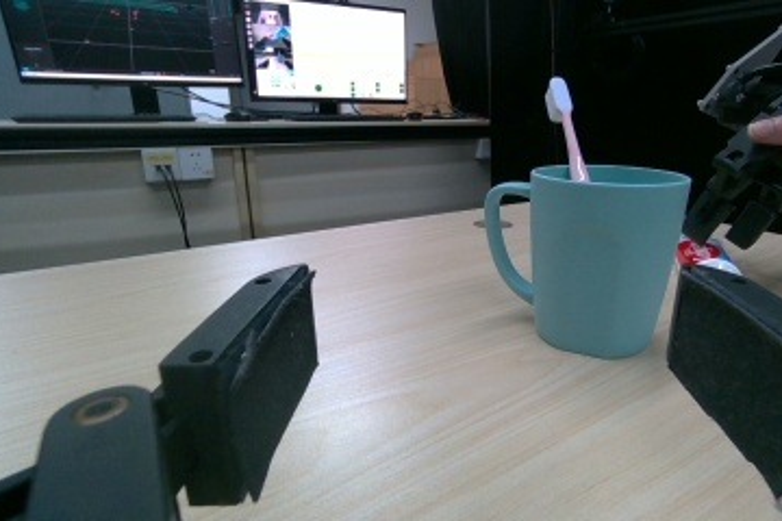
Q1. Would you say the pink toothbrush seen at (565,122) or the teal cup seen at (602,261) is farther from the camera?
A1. pink toothbrush

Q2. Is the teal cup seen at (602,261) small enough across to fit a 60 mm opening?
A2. no

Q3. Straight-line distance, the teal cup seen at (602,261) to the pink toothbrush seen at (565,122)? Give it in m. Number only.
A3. 0.12

